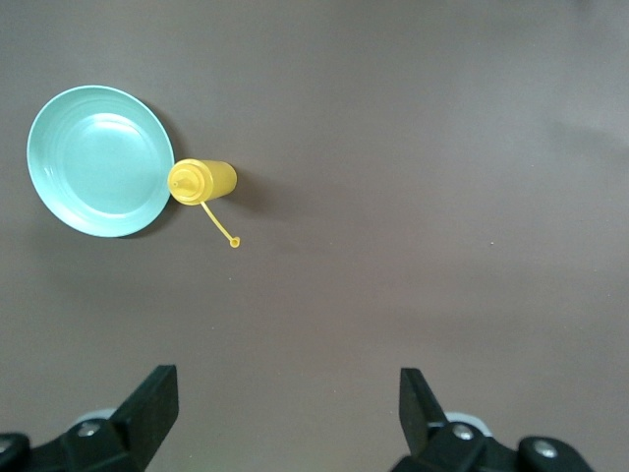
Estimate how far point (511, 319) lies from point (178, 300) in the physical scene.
0.497 m
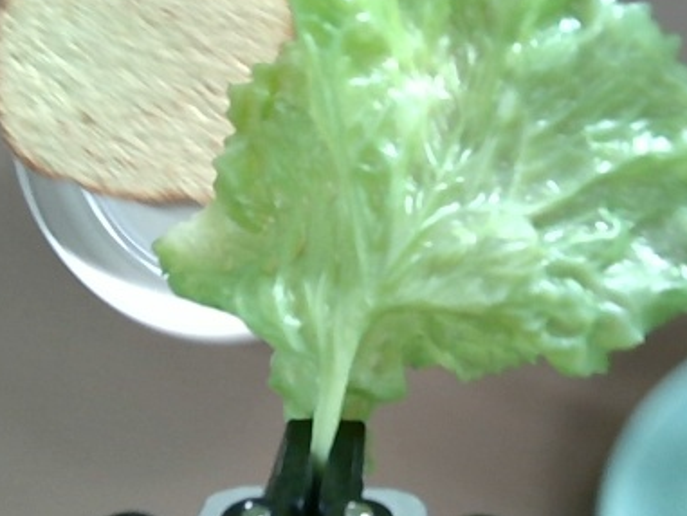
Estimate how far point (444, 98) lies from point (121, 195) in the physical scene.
0.231 m
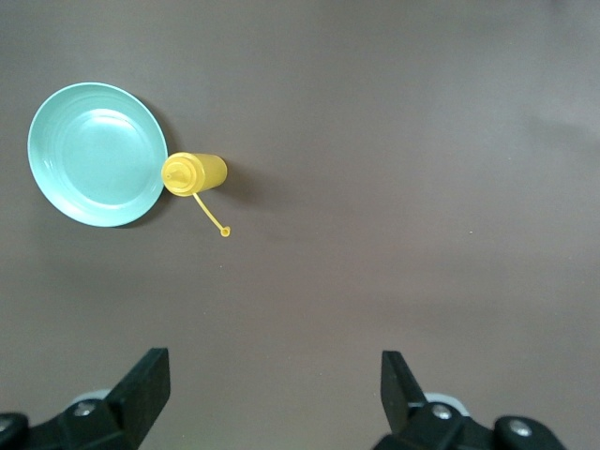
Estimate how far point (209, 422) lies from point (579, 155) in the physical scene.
0.712 m
